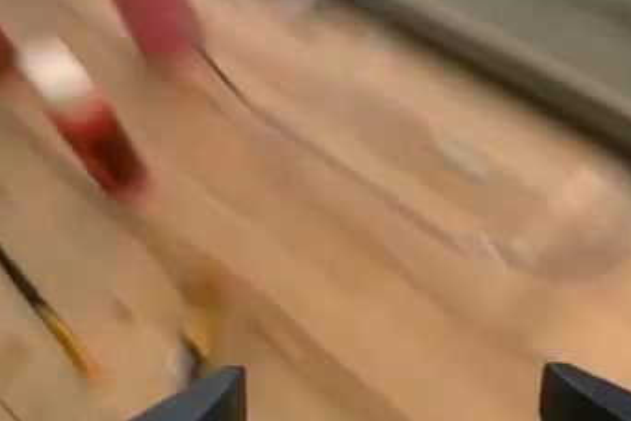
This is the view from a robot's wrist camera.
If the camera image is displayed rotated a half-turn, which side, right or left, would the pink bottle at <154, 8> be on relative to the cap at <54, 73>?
Left.
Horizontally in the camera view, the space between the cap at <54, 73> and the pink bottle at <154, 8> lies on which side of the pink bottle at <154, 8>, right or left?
Left.
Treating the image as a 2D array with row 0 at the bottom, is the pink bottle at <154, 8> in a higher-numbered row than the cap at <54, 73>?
Yes.
